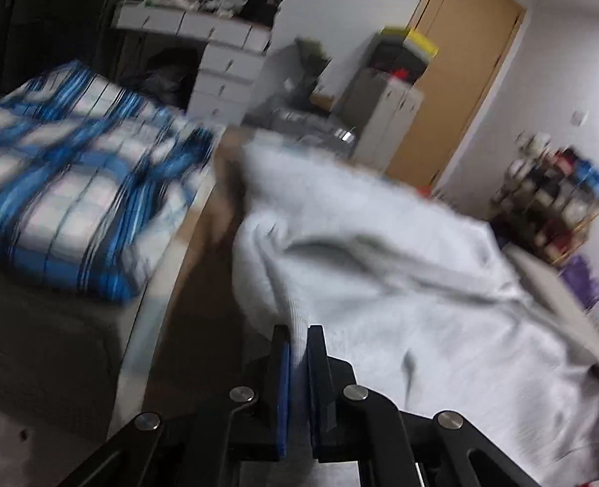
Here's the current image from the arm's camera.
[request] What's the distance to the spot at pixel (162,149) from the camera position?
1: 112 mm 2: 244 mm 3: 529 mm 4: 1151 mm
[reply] 2
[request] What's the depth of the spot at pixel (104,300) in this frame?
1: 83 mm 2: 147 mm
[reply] 2
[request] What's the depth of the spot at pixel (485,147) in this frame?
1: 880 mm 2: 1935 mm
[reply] 2
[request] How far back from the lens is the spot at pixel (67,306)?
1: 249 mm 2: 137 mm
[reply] 2
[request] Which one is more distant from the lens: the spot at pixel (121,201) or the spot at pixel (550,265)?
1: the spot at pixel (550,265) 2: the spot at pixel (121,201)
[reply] 1
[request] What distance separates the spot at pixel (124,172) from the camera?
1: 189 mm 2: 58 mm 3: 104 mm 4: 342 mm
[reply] 1
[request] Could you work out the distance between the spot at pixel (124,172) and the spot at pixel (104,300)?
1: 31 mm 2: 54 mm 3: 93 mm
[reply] 3
